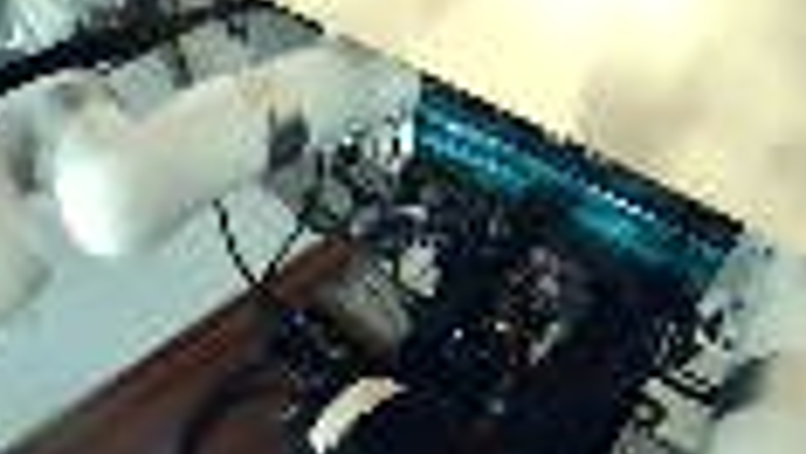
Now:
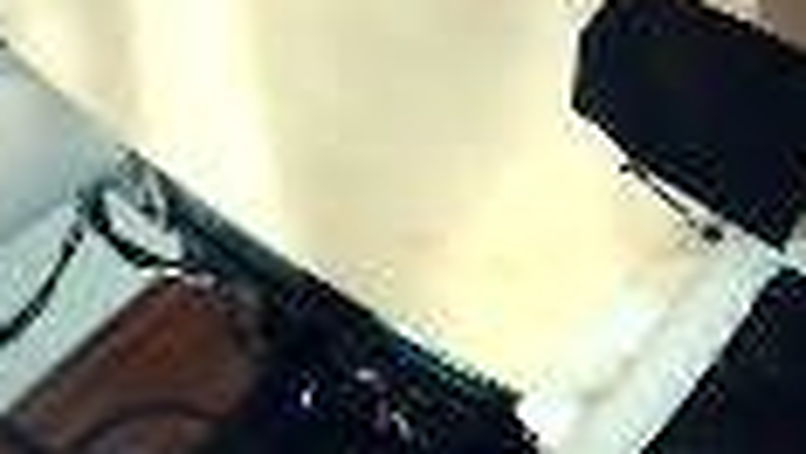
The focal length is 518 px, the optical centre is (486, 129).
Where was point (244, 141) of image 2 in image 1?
[565, 63]
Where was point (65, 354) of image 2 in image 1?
[169, 335]
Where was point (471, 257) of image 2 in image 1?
[688, 110]
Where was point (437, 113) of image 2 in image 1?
[685, 39]
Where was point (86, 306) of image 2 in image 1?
[192, 295]
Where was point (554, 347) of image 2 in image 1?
[723, 157]
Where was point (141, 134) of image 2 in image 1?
[468, 70]
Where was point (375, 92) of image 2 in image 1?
[657, 32]
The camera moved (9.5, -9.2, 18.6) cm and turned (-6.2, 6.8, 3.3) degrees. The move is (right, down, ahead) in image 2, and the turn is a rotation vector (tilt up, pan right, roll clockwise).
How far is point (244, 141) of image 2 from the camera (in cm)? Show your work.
In image 1: (565, 63)
Lens distortion: too large to triangulate
Depth by eye ≈ 17.4 cm
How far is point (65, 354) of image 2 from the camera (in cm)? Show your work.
In image 1: (169, 335)
Lens distortion: too large to triangulate
Depth by eye ≈ 116.2 cm
